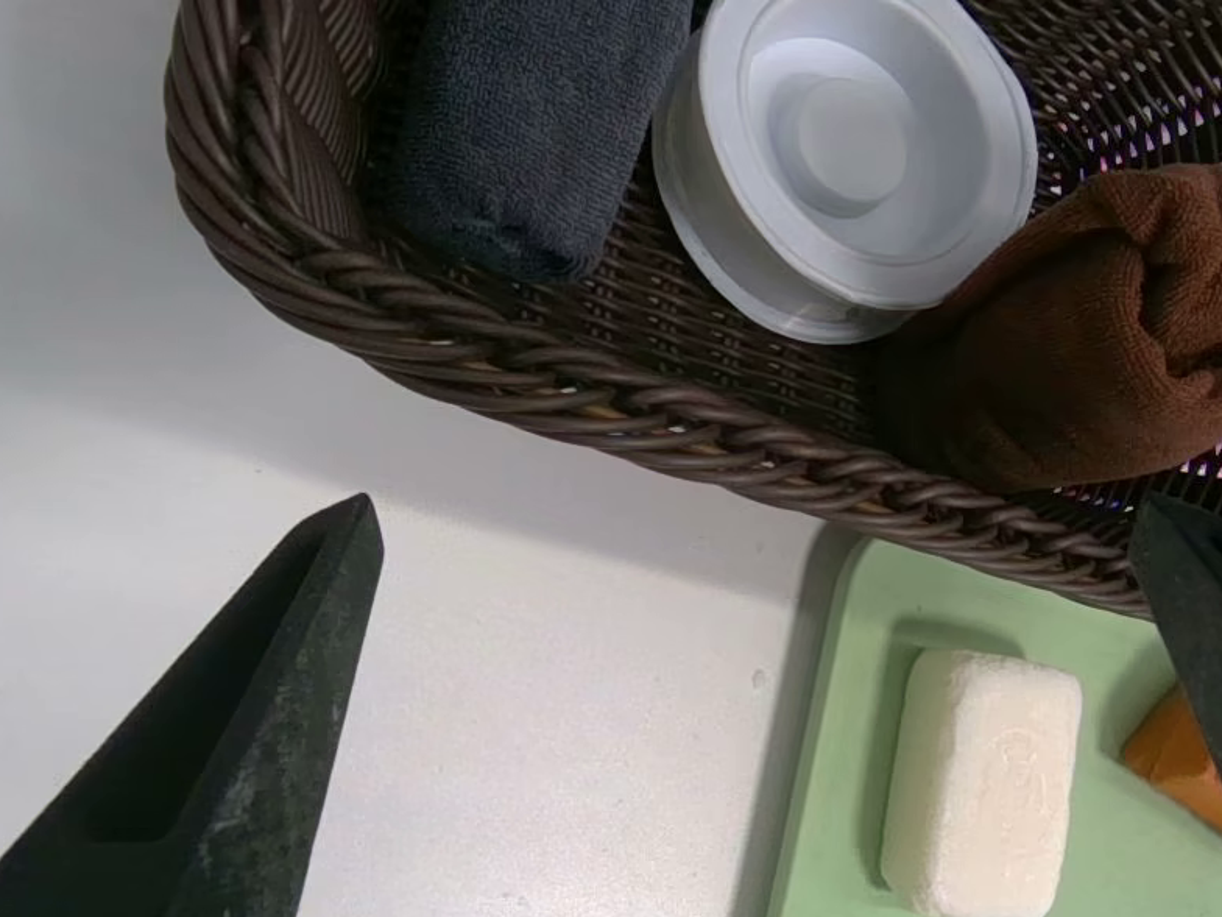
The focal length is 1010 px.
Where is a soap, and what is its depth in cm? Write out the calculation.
Location: (981, 785)
Endpoints: (891, 776), (1070, 801)
Apparent size = sqrt((1070 - 891)^2 + (801 - 776)^2) = 181 px
Physical size: about 6.1 cm
Depth = focal length * physical size / apparent size = 1010 * 6.1 / 181 = 34.0 cm
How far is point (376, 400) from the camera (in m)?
0.270
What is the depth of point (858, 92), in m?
0.286
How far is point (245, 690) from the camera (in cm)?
8.8
